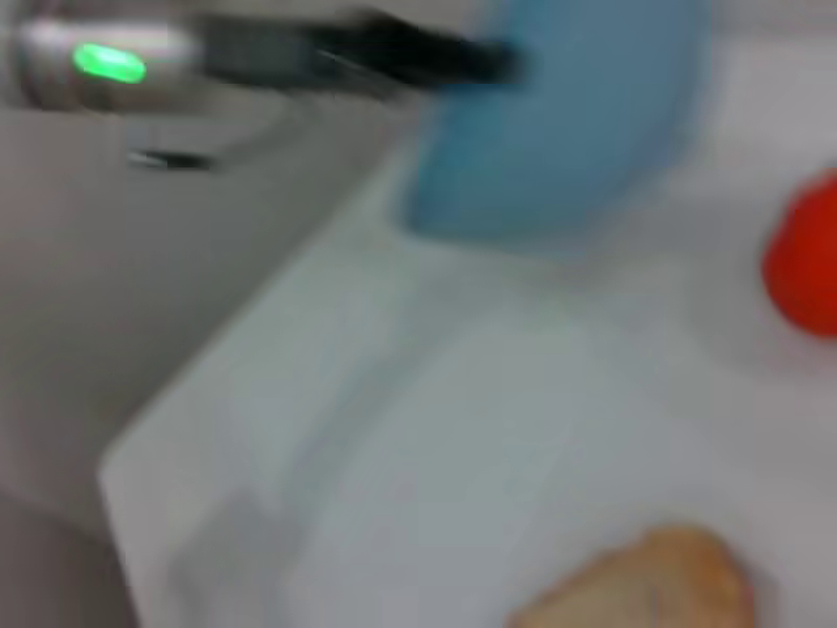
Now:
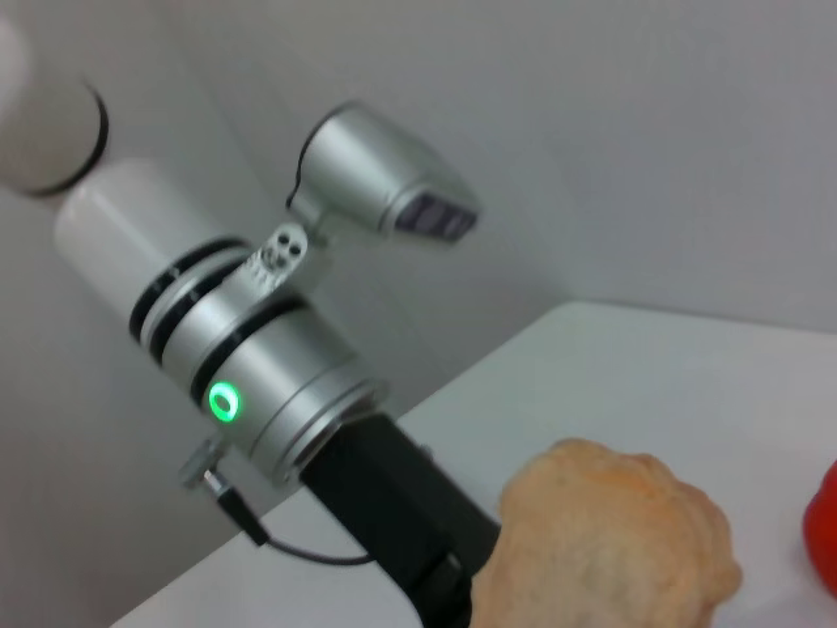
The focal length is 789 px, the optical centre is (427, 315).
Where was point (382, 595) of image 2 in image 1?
[357, 380]
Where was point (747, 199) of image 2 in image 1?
out of view
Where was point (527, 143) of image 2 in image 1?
out of view
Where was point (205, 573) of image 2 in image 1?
[187, 384]
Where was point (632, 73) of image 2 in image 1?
out of view
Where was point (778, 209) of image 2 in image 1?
out of view
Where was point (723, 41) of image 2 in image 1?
out of view
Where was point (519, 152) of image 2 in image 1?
out of view
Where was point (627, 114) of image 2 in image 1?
out of view
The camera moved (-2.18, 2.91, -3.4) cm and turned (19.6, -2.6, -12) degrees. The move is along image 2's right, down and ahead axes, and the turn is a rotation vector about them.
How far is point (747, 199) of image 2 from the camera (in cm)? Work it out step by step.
Same point in image 1: out of view, so can't triangulate
Depth by eye ≈ 57.3 cm
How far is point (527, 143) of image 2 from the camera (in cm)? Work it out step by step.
Same point in image 1: out of view, so can't triangulate
Depth by eye ≈ 72.6 cm
